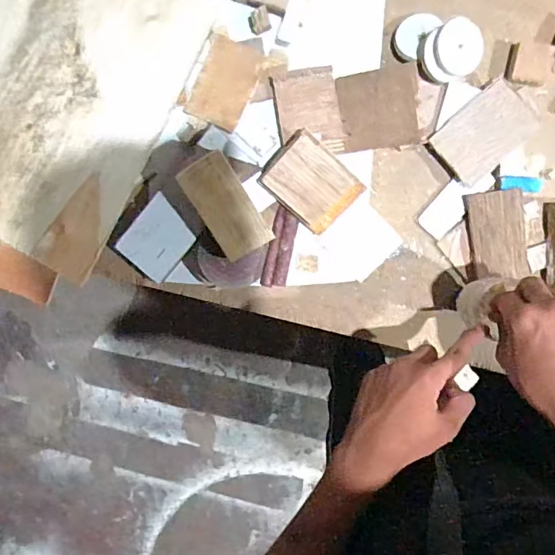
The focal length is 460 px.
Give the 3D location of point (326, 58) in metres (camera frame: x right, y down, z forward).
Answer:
(0.055, -0.247, 0.524)

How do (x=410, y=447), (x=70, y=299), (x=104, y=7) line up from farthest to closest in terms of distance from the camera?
(x=70, y=299)
(x=104, y=7)
(x=410, y=447)

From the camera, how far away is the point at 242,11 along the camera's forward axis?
1.724ft

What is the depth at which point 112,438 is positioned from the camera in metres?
1.404

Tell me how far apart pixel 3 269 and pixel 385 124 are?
484mm

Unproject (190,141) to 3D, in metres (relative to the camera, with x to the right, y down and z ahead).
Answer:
(-0.102, -0.160, 0.543)

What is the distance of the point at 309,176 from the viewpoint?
488 millimetres

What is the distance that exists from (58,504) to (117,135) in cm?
138.2

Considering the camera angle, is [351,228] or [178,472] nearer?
[351,228]

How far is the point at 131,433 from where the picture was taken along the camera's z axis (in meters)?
1.391

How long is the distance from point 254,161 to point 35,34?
274 mm

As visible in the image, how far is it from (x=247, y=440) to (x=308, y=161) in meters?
1.072

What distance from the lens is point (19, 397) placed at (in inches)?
54.51

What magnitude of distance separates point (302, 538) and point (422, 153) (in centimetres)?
42.2

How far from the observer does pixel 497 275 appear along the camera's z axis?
534 millimetres

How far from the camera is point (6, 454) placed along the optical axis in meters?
1.435

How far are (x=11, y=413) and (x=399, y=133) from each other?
1398 millimetres

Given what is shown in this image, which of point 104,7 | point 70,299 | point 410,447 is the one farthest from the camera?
point 70,299

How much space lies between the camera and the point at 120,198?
53.4 cm

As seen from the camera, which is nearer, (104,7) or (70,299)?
(104,7)

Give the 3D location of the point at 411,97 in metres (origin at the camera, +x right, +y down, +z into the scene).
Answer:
(0.147, -0.198, 0.508)

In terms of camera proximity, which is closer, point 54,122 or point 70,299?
point 54,122

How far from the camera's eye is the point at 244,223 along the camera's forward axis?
0.516 m
